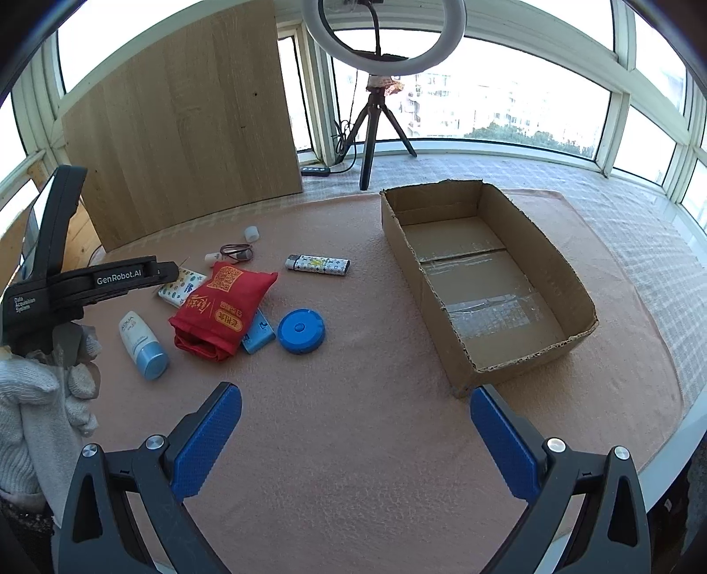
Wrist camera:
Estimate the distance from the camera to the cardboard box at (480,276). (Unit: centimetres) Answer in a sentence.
That's 31.1 cm.
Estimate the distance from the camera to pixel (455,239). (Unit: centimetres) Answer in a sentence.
That's 35.2 cm.
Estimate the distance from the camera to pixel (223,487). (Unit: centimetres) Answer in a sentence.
That's 19.4 cm.
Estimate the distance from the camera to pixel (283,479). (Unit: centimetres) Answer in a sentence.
That's 20.0 cm.
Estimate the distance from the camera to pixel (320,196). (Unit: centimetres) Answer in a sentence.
That's 46.4 cm.
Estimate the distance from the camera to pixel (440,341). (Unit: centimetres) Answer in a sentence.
That's 24.1 cm.
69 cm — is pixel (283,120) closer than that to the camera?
Yes.
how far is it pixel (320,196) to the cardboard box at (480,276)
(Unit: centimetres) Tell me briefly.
Best guess: 31.1 cm.
